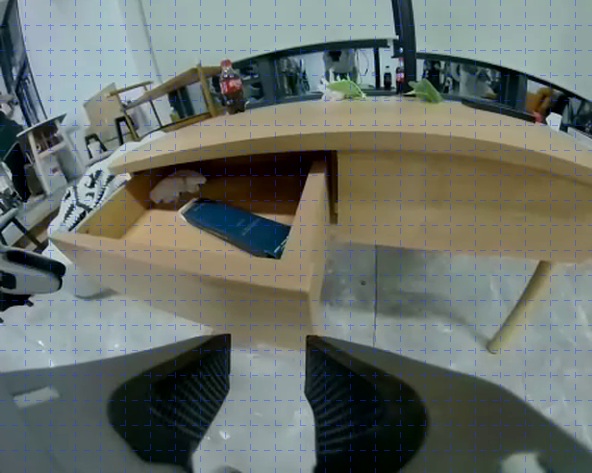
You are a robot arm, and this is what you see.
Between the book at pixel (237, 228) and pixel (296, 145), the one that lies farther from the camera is the book at pixel (237, 228).
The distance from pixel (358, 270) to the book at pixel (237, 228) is forty-eight centimetres.
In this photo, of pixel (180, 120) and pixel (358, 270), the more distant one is pixel (180, 120).
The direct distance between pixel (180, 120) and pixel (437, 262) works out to one hundred fifty-four centimetres.
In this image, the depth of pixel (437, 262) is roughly fifty-nine centimetres.
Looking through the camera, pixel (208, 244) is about twenty-two centimetres away.
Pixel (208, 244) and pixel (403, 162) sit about twenty-two centimetres from each other.
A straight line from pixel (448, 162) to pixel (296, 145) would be thirteen centimetres long.
